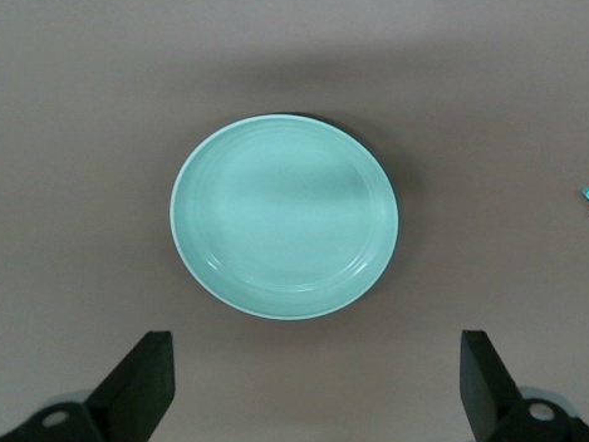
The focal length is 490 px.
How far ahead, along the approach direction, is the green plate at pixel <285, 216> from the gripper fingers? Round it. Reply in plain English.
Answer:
11 inches or so.
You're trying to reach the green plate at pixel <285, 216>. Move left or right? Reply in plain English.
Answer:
Left for the green plate at pixel <285, 216>.
